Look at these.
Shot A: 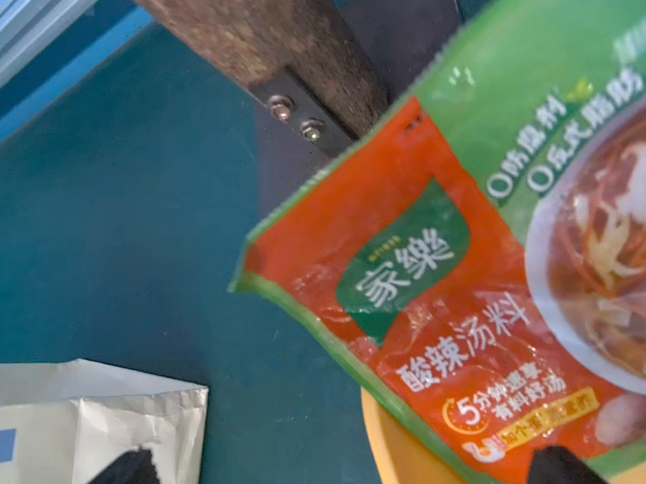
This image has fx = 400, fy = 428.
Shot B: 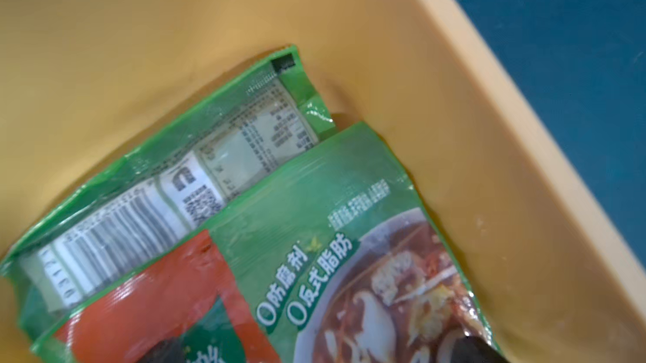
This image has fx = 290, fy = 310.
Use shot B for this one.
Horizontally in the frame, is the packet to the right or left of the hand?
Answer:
left
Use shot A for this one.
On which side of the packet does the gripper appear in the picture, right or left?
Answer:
left
